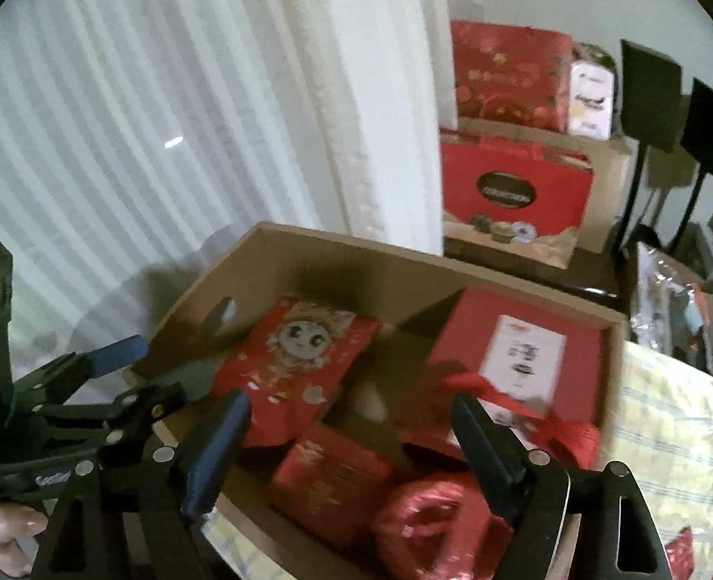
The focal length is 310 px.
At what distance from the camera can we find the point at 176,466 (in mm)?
63

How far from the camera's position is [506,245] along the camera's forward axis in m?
0.607

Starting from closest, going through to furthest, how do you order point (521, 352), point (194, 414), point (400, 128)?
point (521, 352), point (194, 414), point (400, 128)

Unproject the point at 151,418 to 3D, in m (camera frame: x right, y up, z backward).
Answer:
(-0.085, -0.052, -0.098)

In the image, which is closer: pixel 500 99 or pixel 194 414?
pixel 194 414

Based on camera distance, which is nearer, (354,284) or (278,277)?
(354,284)

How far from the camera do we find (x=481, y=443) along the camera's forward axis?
82mm

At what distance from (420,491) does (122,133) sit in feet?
1.230

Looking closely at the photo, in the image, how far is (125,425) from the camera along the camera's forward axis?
0.084 m

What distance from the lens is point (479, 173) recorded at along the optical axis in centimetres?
52.0

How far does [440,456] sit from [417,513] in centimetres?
4.7

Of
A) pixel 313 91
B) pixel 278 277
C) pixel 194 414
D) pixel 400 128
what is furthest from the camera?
pixel 278 277

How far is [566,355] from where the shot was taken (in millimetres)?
169

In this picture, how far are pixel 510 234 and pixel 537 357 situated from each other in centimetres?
48.1

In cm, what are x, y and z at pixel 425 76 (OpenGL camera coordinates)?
(9.7, 30.2, -34.9)

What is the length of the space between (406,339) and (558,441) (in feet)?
0.712

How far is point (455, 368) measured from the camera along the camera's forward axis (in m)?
0.186

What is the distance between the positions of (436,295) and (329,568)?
22.4 centimetres

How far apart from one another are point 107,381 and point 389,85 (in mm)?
511

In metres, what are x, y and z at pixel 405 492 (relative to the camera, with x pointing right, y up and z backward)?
(0.030, -0.118, -0.150)

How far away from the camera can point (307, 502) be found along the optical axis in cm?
17.4

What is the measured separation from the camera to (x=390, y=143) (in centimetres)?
33.3

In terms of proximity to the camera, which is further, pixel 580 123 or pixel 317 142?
pixel 580 123
